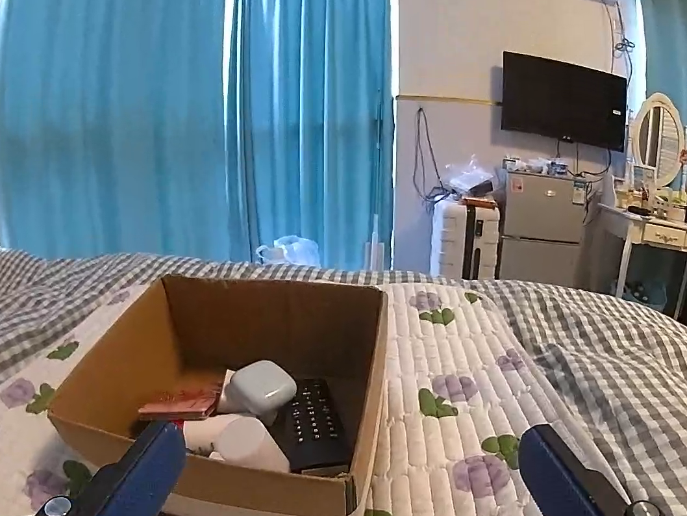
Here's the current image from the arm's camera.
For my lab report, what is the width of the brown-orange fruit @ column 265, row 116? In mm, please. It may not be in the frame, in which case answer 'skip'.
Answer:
skip
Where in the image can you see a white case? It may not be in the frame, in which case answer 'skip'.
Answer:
column 261, row 387
